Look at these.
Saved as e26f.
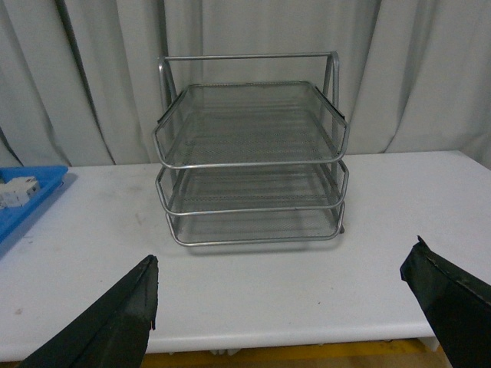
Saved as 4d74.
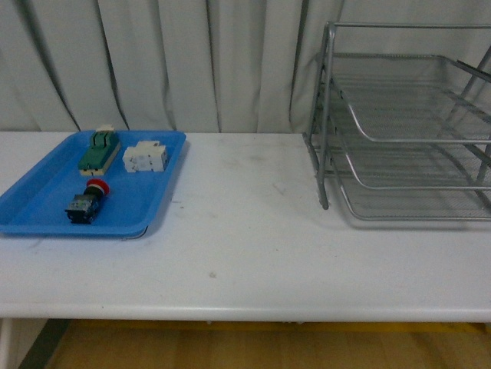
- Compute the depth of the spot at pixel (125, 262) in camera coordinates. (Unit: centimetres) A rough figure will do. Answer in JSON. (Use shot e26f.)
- {"answer_cm": 47}
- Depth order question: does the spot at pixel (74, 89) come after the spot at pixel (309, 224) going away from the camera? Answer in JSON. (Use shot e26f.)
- {"answer": true}
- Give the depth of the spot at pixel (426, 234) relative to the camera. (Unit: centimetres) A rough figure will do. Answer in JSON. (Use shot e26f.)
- {"answer_cm": 51}
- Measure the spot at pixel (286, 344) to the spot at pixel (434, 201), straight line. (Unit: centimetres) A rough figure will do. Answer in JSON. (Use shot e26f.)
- {"answer_cm": 42}
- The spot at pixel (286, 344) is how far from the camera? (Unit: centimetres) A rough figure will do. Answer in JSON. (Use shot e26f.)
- {"answer_cm": 36}
